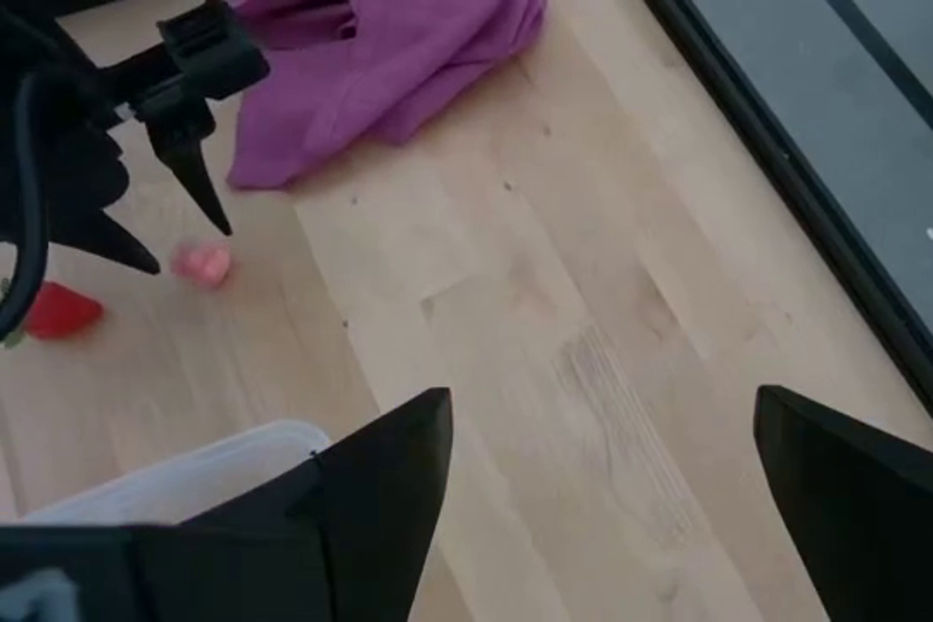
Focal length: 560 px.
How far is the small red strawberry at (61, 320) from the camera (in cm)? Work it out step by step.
True size: about 2.9 cm
Edges: (53, 339), (75, 292)
Size in the image = sqrt((75 - 53)^2 + (339 - 292)^2) = 52 px
Depth = focal length * true size / size in the image = 560 * 2.9 / 52 = 31.2 cm
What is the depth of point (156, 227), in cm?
35.4
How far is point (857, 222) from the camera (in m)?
1.387
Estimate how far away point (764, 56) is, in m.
1.538
